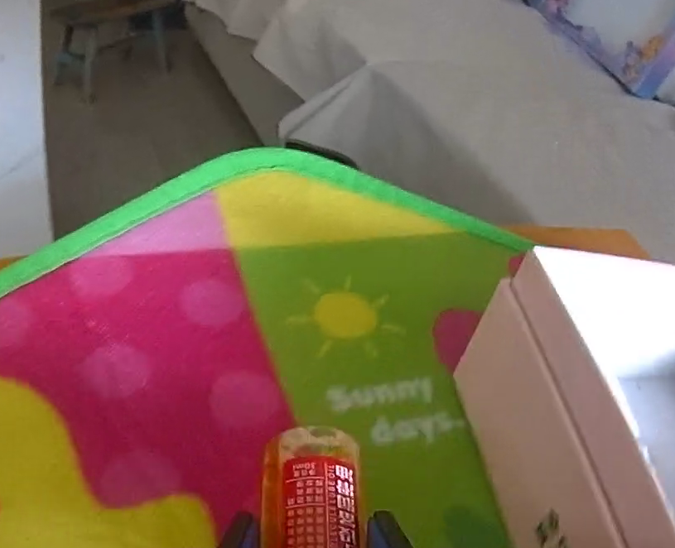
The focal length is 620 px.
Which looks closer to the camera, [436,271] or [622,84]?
[436,271]

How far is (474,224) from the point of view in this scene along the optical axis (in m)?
0.303

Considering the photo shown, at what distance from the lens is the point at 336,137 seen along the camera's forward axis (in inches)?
33.18

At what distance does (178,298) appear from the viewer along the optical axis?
0.753 feet

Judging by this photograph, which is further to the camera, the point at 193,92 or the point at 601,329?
the point at 193,92

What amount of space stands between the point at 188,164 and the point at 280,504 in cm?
118.5

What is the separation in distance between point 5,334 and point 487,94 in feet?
2.166

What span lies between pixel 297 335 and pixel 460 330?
69mm

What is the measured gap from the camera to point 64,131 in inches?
49.68

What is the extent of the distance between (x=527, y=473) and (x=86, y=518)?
13.4 cm

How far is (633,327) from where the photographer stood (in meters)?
0.220

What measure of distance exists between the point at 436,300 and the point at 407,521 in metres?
0.106

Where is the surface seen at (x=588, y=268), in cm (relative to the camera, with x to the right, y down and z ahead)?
(8.2, -0.4, 19.3)

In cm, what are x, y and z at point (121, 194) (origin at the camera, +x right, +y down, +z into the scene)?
(-40.6, -16.2, 112.6)

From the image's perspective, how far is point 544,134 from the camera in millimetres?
659

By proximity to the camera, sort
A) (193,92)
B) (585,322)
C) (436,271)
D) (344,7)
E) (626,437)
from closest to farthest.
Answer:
1. (626,437)
2. (585,322)
3. (436,271)
4. (344,7)
5. (193,92)

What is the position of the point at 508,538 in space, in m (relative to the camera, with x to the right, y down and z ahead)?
(0.057, 0.084, 0.183)

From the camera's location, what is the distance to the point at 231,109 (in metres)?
1.453

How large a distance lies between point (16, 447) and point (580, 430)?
167 millimetres

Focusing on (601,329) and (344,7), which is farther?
(344,7)

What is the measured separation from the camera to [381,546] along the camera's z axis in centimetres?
11.0

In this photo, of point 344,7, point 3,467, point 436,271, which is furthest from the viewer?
point 344,7

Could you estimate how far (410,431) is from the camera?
0.209 meters
